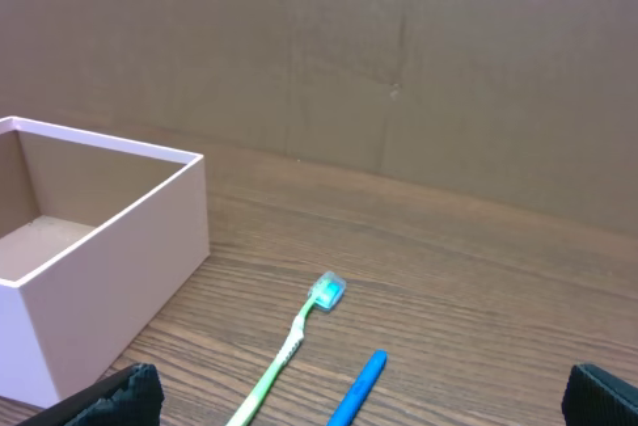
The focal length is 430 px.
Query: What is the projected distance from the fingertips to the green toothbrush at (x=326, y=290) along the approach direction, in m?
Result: 0.250 m
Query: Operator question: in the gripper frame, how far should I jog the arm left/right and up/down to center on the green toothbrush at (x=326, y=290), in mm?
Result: 28 mm left, 131 mm down
